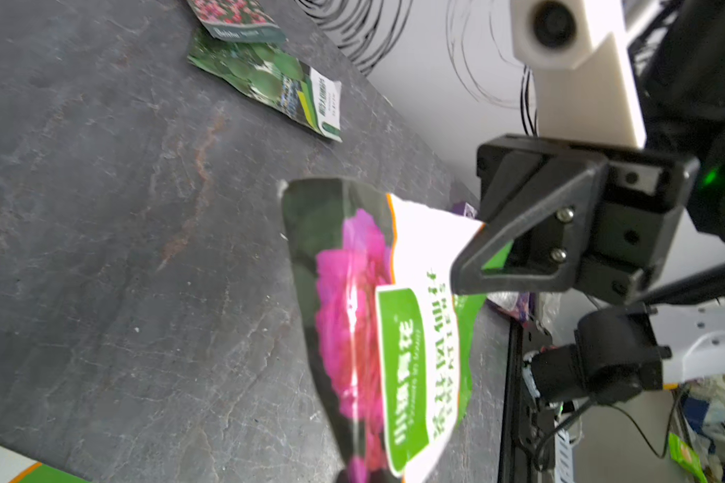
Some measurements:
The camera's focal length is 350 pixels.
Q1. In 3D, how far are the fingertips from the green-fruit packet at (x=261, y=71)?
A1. 0.428 meters.

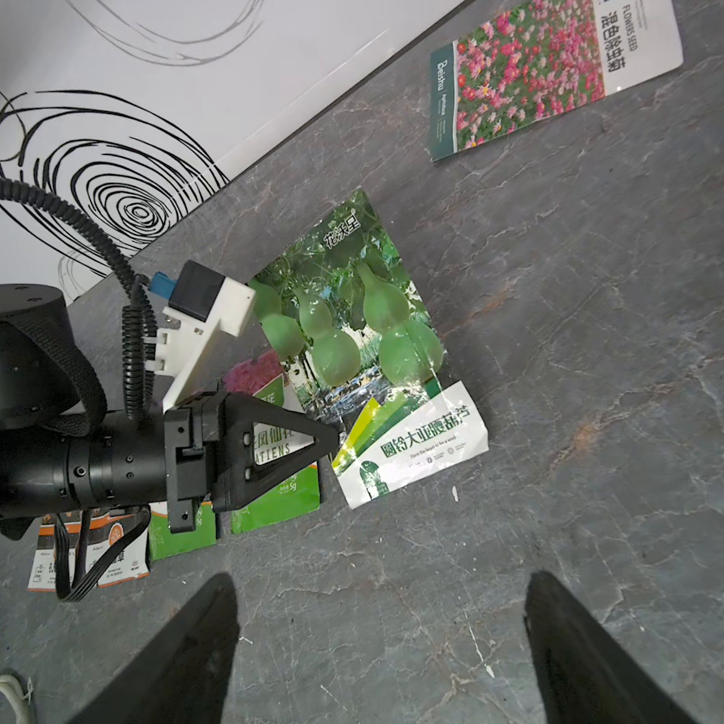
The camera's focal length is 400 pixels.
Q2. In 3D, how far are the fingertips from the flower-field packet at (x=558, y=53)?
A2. 0.362 meters.

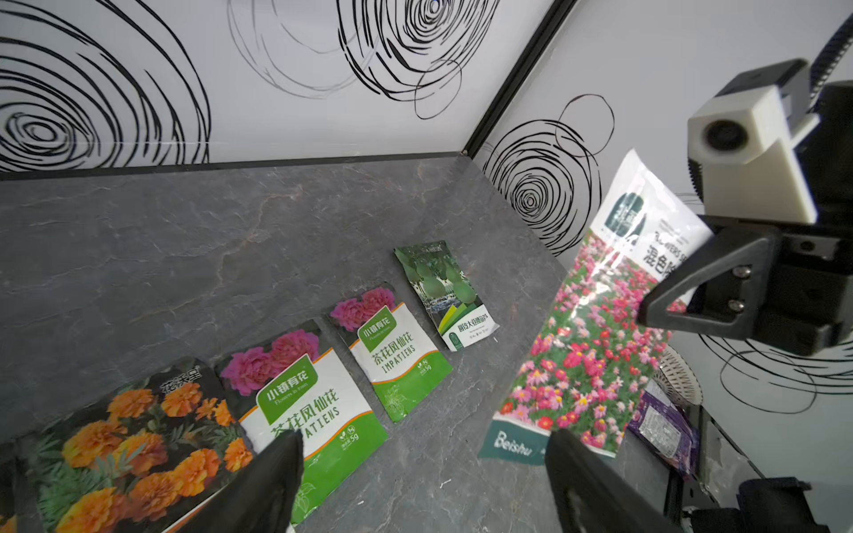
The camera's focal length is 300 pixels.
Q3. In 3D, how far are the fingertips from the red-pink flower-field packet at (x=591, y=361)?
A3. 0.130 meters.

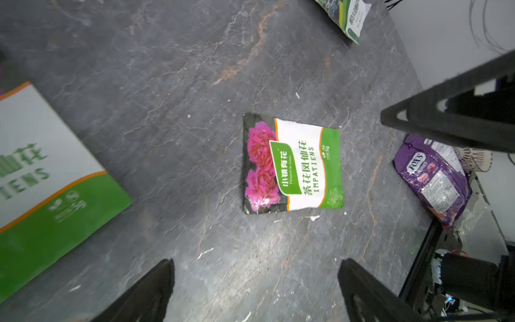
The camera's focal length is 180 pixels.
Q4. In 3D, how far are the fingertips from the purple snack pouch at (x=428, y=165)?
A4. 0.377 meters.

